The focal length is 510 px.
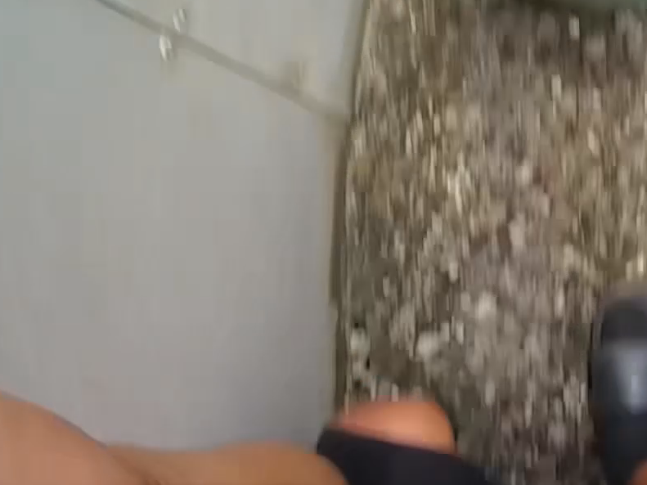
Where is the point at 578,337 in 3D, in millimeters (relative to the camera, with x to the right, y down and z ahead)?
(284, 120, 522)

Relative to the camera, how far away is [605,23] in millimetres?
472

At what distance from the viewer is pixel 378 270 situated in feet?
1.939

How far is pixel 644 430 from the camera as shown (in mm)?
436

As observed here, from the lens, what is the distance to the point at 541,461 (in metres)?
0.547

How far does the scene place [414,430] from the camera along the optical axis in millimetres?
359

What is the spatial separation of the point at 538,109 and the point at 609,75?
0.093 metres

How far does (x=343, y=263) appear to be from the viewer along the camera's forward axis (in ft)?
1.970

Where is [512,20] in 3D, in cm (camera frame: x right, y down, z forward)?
(21.5, -26.2, 52.0)

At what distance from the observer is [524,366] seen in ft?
1.805

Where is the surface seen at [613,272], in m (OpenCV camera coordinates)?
(0.319, 0.043, 0.497)

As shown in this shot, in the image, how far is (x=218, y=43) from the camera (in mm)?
307

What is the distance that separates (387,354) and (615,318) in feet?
0.880

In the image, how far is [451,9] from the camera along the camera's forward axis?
542 mm
